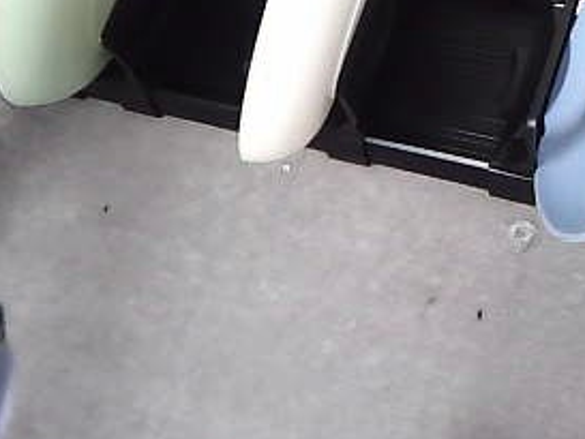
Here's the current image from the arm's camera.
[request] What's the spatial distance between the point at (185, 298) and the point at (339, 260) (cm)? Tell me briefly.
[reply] About 8.4 centimetres apart.
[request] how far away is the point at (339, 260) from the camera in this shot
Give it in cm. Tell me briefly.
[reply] Around 49.0 centimetres.
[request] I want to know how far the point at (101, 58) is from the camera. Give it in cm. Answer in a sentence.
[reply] The camera is 50.8 centimetres from the point at (101, 58).
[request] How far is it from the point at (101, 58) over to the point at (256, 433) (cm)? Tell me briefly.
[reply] Roughly 20.7 centimetres in a straight line.
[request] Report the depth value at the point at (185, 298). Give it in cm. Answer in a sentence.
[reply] I'd estimate 50.9 centimetres.
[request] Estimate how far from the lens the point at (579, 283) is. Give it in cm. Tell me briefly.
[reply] About 44.9 centimetres from the camera.
